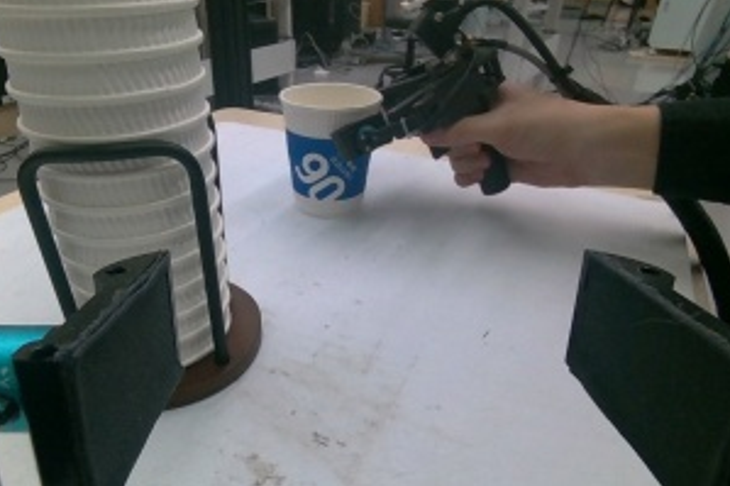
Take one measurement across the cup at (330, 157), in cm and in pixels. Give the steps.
Physical size ~ 10.8 cm
Endpoints: (330, 84), (330, 216)
Size in pixels = 216 - 84 = 132 px
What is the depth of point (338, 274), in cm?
36.3
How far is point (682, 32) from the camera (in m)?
4.180
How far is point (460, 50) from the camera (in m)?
0.374
